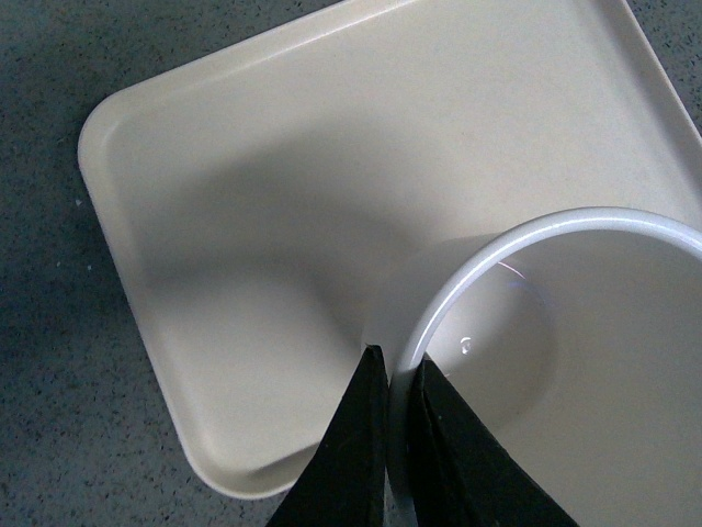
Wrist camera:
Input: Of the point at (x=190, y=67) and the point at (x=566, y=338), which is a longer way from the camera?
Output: point at (x=190, y=67)
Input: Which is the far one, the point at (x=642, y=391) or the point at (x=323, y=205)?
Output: point at (x=323, y=205)
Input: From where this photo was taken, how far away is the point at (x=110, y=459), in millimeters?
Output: 202
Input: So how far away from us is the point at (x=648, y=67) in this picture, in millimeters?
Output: 235
